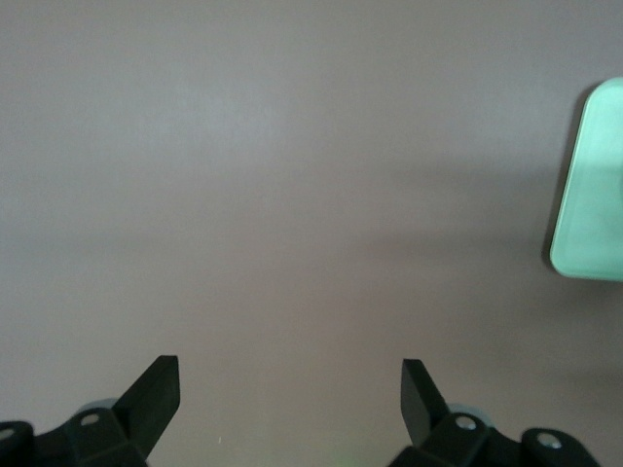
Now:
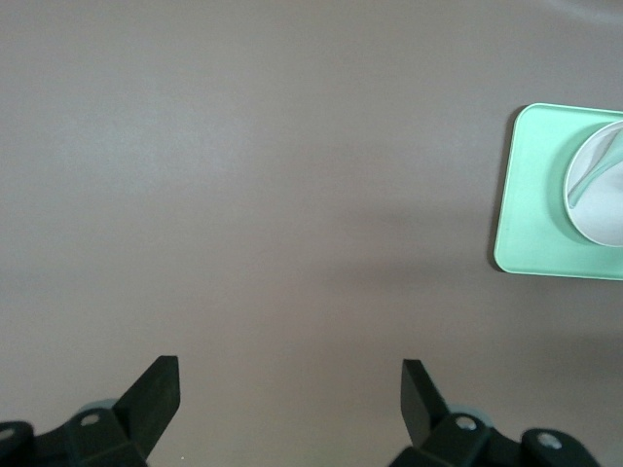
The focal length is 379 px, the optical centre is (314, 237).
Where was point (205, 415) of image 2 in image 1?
[239, 402]
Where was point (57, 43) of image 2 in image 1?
[90, 34]
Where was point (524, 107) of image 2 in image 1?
[598, 84]
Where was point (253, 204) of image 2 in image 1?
[285, 197]
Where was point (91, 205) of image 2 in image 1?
[127, 198]
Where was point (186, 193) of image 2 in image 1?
[218, 185]
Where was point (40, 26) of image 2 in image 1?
[73, 18]
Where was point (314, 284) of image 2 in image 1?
[348, 280]
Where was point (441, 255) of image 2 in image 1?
[487, 253]
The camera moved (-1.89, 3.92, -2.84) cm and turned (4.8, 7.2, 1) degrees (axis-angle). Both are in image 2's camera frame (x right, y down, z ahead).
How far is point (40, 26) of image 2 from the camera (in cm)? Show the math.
Match in image 1: (73, 18)
Lens distortion: small
With the camera's turn undone = (73, 18) rotated by (-4.8, -7.2, -1) degrees = (9, 45)
Parallax in x = 9 − 40 = -31 px
Pixels from centre = 9 − 314 = -305 px
Depth = (focal length × move right − pixels from centre × move ahead) / parallax = (379 × (-1.89) − (-305) × (-2.84)) / (-31) = (-716.31 − 866.2) / (-31) = -1582.51 / (-31) = 51.0 cm
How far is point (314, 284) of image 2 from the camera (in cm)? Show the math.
Match in image 1: (348, 280)
Lens distortion: small
With the camera's turn undone = (348, 280) rotated by (-4.8, -7.2, -1) degrees = (301, 312)
Parallax in y = 312 − 284 = 28 px
Pixels from centre = 312 − 237 = 75 px
Depth = (focal length × move down − pixels from centre × move ahead) / parallax = (379 × 3.92 − 75 × (-2.84)) / 28 = (1485.68 − (-213)) / 28 = 1698.68 / 28 = 60.7 cm
